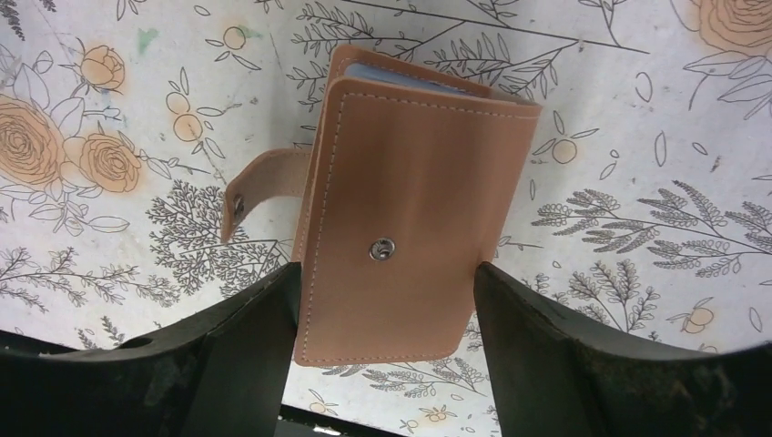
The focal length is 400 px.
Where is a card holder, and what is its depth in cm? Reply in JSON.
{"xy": [409, 170], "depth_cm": 11.8}
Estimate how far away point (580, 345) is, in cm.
7.1
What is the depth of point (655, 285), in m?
0.17
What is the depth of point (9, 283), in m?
0.20
